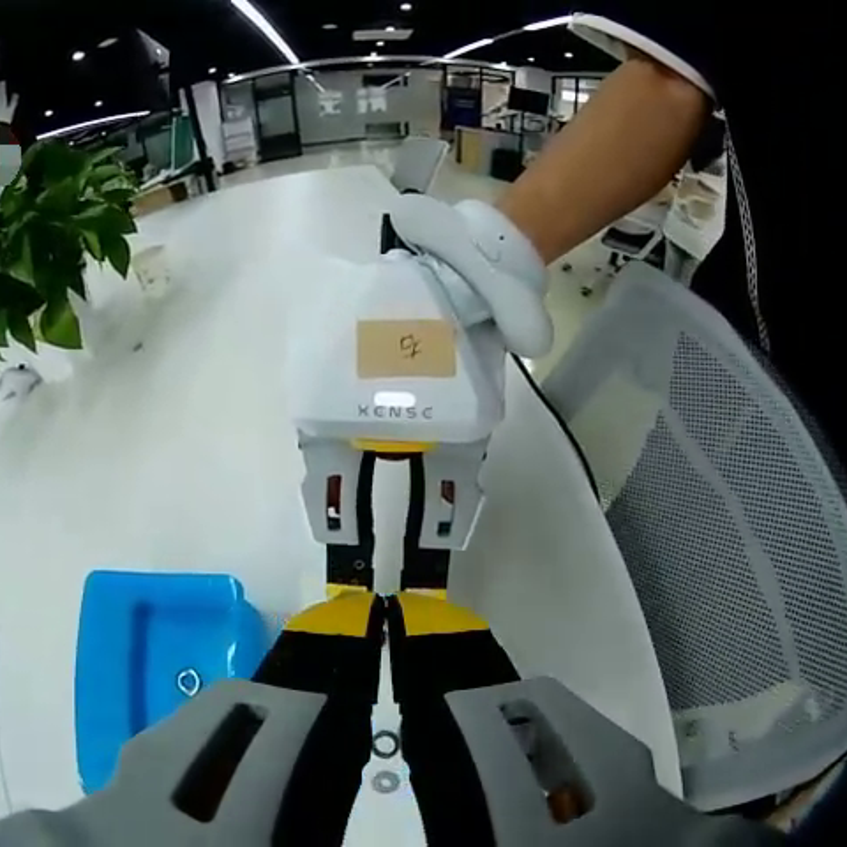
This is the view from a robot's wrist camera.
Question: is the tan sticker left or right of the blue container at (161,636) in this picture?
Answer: right

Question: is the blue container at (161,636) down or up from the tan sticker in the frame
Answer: down

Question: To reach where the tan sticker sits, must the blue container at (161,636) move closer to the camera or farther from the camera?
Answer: closer

